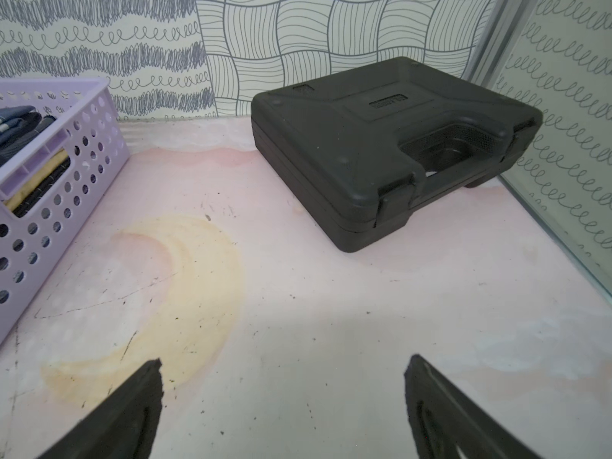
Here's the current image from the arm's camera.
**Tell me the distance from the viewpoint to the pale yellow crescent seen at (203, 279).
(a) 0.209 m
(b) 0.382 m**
a

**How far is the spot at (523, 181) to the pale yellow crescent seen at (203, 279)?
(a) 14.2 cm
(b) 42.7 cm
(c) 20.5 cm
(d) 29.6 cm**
b

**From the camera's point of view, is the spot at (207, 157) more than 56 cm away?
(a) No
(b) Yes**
a

